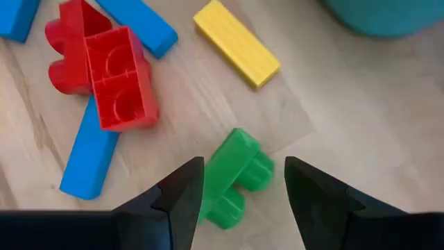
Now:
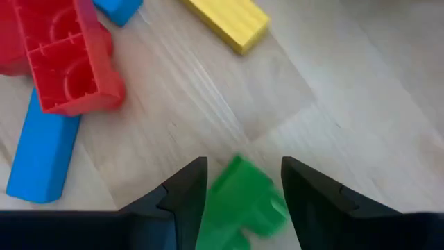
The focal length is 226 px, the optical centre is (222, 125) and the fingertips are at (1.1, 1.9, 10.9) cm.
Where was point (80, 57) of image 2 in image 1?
[128, 86]
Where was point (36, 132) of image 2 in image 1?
[85, 142]
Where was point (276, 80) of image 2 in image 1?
[283, 112]
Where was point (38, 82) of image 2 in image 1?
[99, 106]
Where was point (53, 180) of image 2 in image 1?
[95, 182]
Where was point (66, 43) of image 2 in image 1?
[123, 77]
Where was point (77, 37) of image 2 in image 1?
[131, 74]
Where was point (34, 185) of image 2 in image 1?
[81, 184]
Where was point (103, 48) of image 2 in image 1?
[148, 81]
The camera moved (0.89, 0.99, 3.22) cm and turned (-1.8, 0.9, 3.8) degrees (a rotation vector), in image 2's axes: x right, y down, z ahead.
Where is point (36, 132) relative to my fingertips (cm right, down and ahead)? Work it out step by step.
Same point in image 1: (85, 142)
Lens distortion: small
Without the rotation = (85, 142) rotated by (1.8, -0.9, -3.8) degrees = (82, 144)
Disparity in x = 82 - 36 = 46 px
Pixels from centre = 82 - 222 = -140 px
Depth = (focal length * move right - pixels from centre * move ahead) / disparity = (226 * 0.89 - (-140) * 3.22) / 46 = (201.14 - (-450.8)) / 46 = 651.94 / 46 = 14.2 cm
Right of the camera: about -11.9 cm
Down from the camera: about 0.4 cm
From the fingertips = (right, down, depth) - fingertips = (-11.9, 0.4, 14.2) - (1.1, 1.9, 10.9) = (-13.0, -1.5, 3.3) cm
If I closed now, would that point be between the fingertips? no
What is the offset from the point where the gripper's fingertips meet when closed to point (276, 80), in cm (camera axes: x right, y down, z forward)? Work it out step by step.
Same point in image 1: (283, 112)
Lens distortion: small
Without the rotation = (283, 112) rotated by (1.8, -0.9, -3.8) degrees = (278, 101)
Disparity in y = 101 - 80 = 21 px
Pixels from centre = 101 - 125 = -24 px
Depth = (focal length * move down - pixels from centre * move ahead) / disparity = (226 * 0.99 - (-24) * 3.22) / 21 = (223.74 - (-77.28)) / 21 = 301.02 / 21 = 14.3 cm
Right of the camera = (x - centre x) * depth / focal length = (276 - 222) * 14.3 / 226 = 3.4 cm
Down from the camera = (y - centre y) * depth / focal length = (80 - 125) * 14.3 / 226 = -2.8 cm
From the fingertips = (right, down, depth) - fingertips = (3.4, -2.8, 14.3) - (1.1, 1.9, 10.9) = (2.3, -4.7, 3.4) cm
If I closed now, would that point be between the fingertips? no
